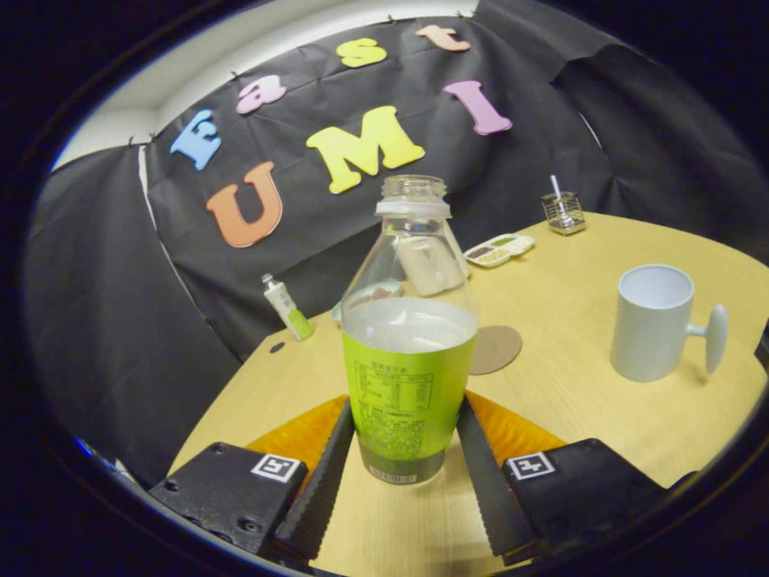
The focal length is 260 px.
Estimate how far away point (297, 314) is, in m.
0.59
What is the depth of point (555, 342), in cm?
25.6
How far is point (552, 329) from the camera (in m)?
0.28
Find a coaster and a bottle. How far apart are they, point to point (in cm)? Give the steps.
Coaster: pixel (499, 341), depth ~ 30.6 cm
Bottle: pixel (410, 329), depth ~ 8.3 cm
Difference in the image plane ~ 12.6 cm
Depth difference = 30.6 - 8.3 = 22.3 cm
Straight-line distance = sqrt(difference in the image plane**2 + depth difference**2) = sqrt(12.6**2 + 22.3**2) = 25.6 cm
